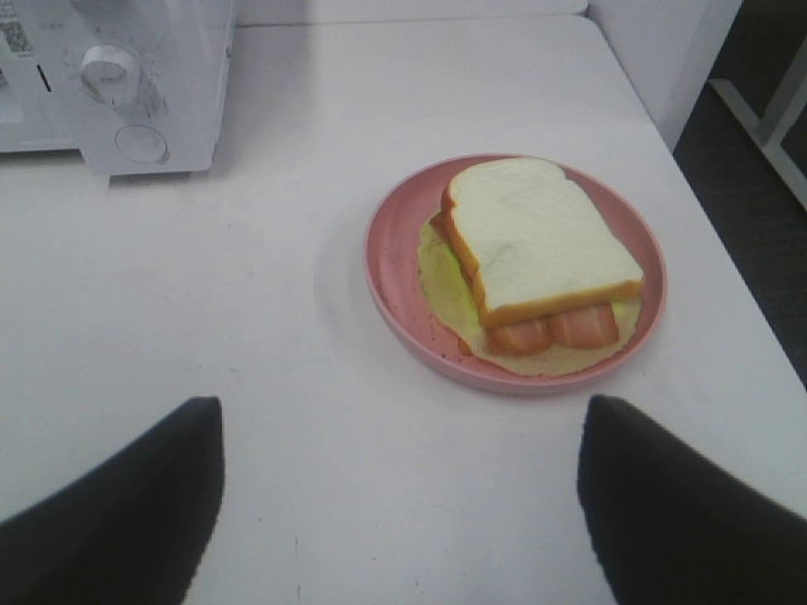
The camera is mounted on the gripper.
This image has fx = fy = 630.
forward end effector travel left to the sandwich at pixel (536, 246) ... 29 cm.
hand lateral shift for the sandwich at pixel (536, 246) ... Right 9 cm.
